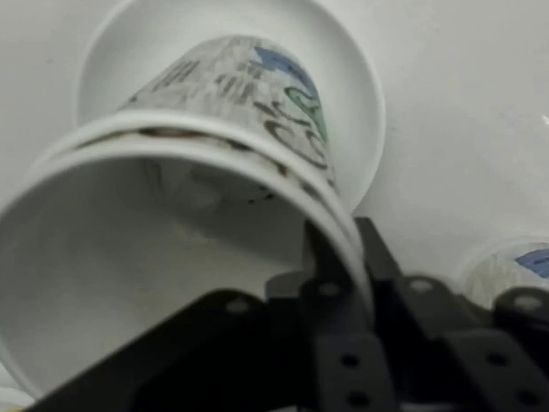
measured depth of the surface at (405,63)	10.0 in
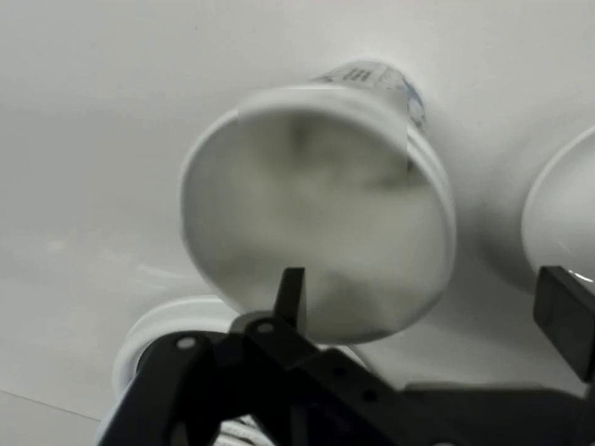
measured depth of the surface at (54,118)	12.2 in
